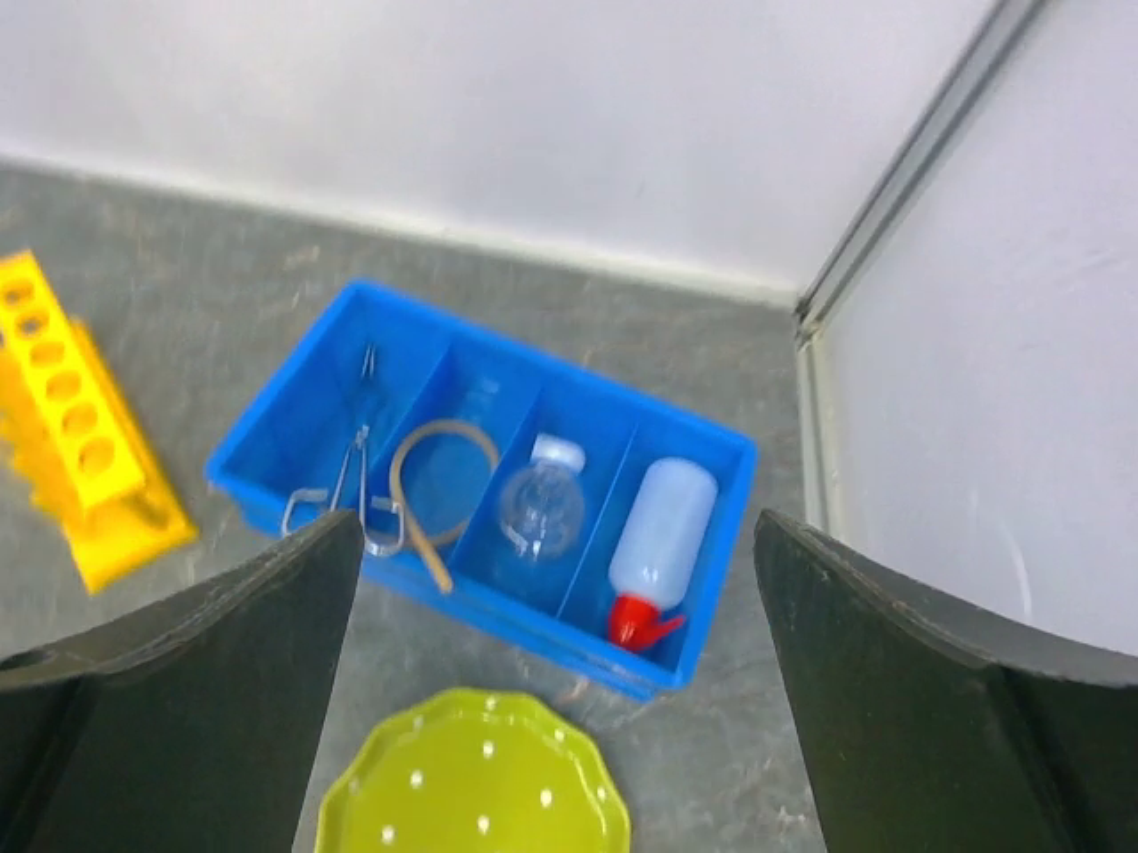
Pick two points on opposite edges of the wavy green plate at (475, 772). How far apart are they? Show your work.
Actual size ≈ 16.7 cm
Edges: (345, 771), (607, 771)
Apparent size = 607 - 345 = 262 px
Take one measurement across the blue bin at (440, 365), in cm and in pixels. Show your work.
Actual size ≈ 34.8 cm
Edges: (271, 381), (723, 581)
Apparent size = √((723 - 271)² + (581 - 381)²) = 494 px
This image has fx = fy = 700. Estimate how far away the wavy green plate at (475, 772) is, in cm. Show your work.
Distance = focal length × actual size / apparent size = 700 × 16.7 / 262 = 44.6 cm
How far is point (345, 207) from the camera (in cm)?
70.2
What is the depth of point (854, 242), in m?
0.662
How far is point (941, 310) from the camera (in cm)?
53.2
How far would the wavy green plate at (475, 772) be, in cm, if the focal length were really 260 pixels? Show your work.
Distance = focal length × actual size / apparent size = 260 × 16.7 / 262 = 16.6 cm
